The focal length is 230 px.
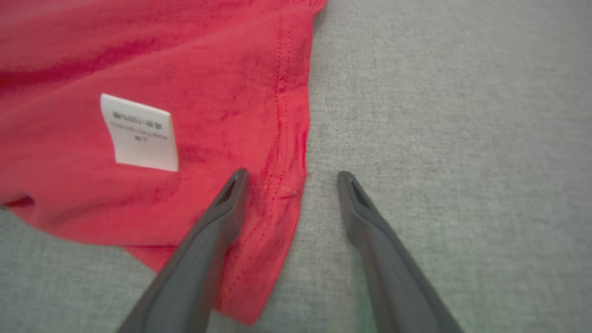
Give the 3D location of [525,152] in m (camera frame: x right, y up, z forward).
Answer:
(0.109, 0.005, 0.100)

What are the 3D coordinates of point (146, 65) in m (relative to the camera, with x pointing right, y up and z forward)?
(-0.073, 0.049, 0.111)

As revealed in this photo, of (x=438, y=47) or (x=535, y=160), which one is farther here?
(x=438, y=47)

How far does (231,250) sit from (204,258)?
2.1 centimetres

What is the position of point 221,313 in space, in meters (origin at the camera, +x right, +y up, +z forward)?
(-0.025, -0.052, 0.077)

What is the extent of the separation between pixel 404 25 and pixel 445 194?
0.129 metres

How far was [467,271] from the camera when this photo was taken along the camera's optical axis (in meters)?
0.079

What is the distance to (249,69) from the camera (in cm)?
11.4

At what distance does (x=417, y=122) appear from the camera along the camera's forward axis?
11.1cm

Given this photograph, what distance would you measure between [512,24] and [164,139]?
0.791 feet

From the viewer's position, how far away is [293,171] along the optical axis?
0.321 feet

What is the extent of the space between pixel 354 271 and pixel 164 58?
0.430 feet

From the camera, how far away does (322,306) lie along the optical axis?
7.8 centimetres

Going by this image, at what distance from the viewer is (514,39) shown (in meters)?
0.144

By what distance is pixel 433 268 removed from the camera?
80mm

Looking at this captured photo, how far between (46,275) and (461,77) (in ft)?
0.746

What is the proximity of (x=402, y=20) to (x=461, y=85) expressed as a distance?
0.073 metres

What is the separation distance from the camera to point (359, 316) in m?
0.076

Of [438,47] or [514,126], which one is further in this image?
[438,47]

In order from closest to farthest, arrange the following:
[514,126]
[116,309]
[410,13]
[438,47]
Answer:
[116,309]
[514,126]
[438,47]
[410,13]

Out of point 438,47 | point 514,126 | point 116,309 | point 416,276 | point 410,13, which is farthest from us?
point 410,13

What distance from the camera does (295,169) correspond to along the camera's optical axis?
9.8cm

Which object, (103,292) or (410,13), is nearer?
(103,292)
